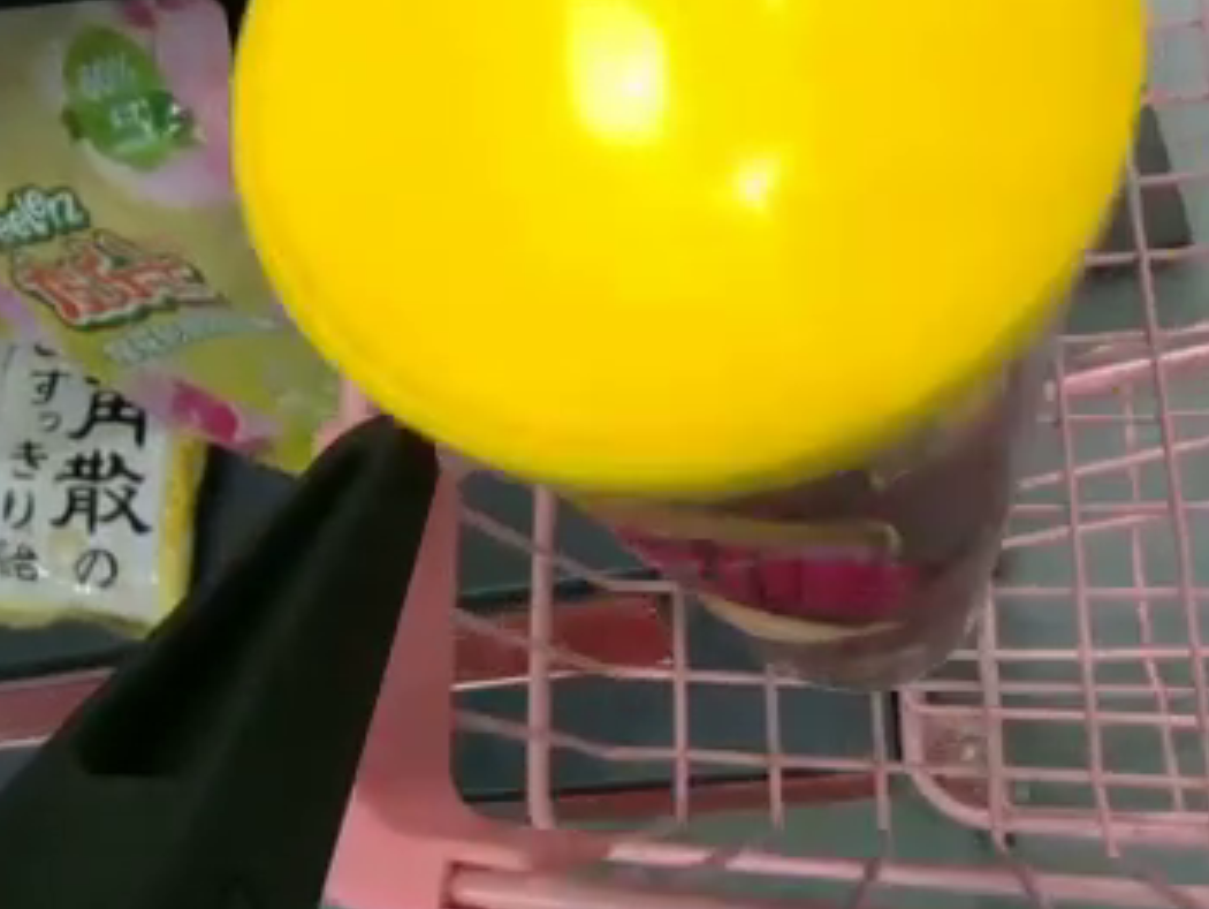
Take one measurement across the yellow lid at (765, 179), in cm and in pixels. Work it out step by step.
Physical size ≈ 6.5 cm
Opposite edges: (240, 179), (1120, 179)
Size in the image = 1120 - 240 = 880 px
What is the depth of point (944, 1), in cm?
7.7
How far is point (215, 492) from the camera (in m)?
0.466
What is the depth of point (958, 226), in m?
0.078
